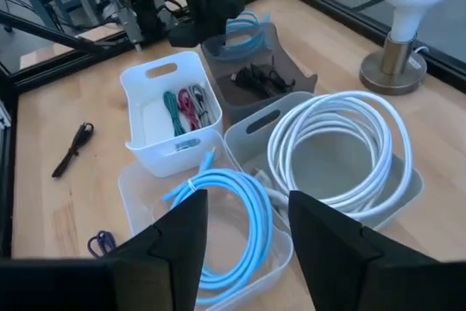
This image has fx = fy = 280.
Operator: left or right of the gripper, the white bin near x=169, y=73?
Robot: The white bin near x=169, y=73? left.
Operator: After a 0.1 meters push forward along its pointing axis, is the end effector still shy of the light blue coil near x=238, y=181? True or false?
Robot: True.
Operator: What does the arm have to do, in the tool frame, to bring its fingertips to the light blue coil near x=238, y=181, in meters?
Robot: Go 0.005 meters to the right, 0.084 meters down and 0.190 meters forward.
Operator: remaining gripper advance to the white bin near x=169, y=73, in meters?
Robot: 0.432 meters or so.
